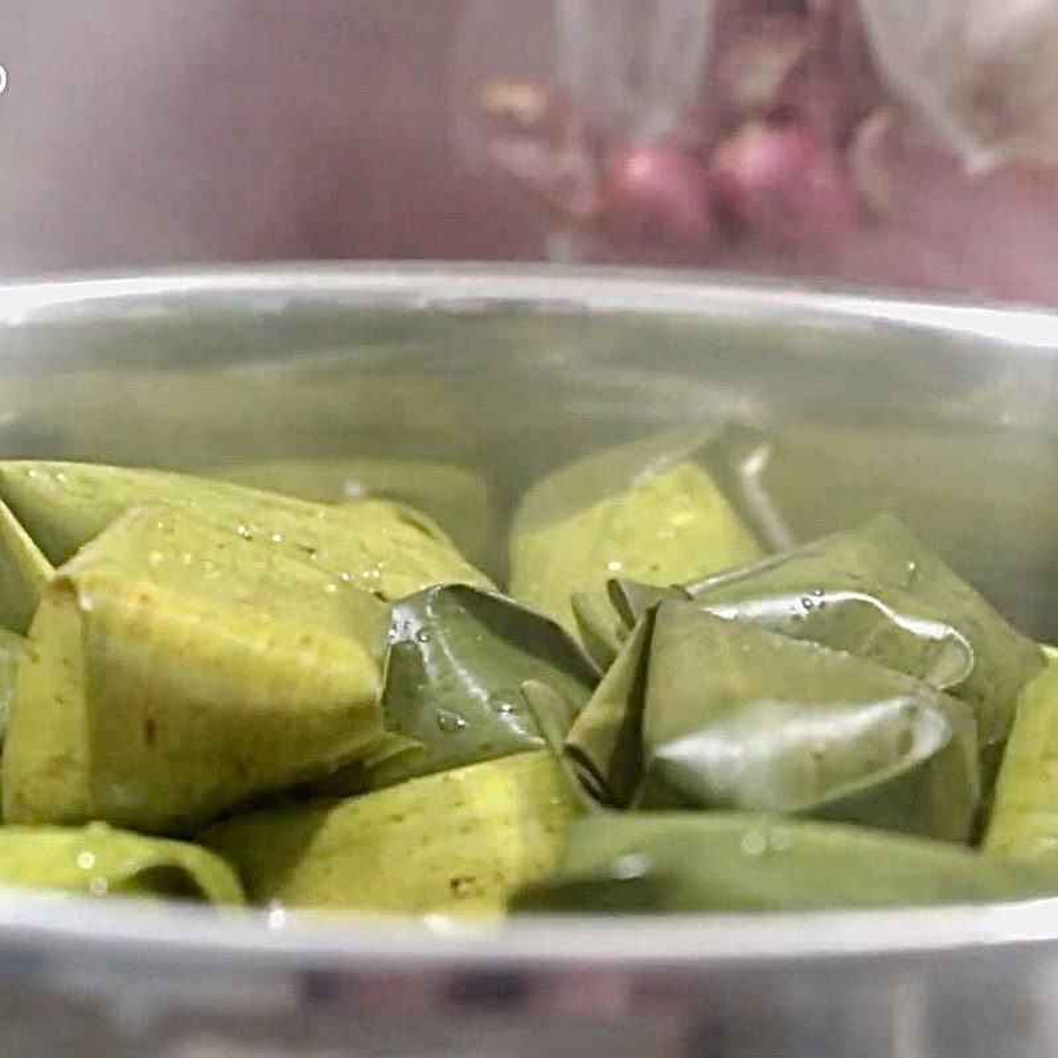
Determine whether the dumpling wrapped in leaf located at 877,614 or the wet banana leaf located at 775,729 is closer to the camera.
wet banana leaf
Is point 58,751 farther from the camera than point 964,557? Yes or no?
no
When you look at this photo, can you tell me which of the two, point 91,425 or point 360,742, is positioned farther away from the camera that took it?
point 91,425
